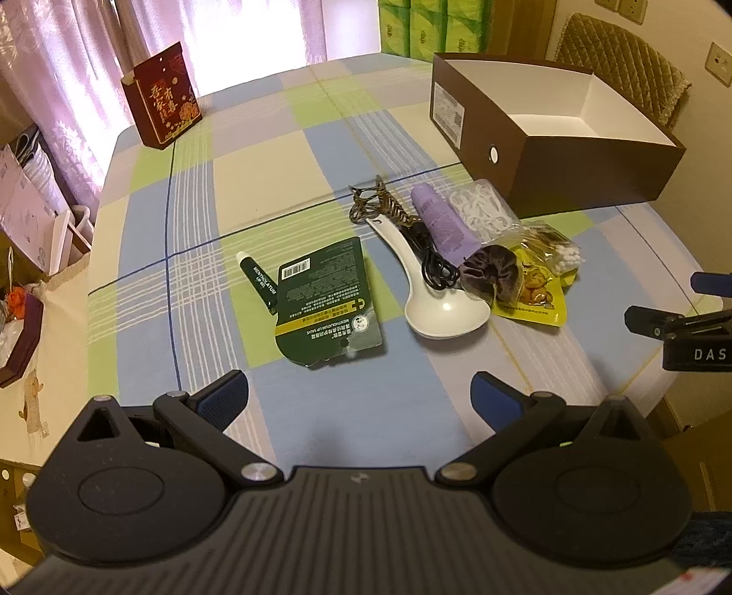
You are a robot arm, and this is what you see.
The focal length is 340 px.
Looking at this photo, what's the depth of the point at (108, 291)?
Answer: 34.1 centimetres
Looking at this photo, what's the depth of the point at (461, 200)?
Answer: 35.6 centimetres
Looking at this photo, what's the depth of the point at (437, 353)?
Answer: 29.0 centimetres
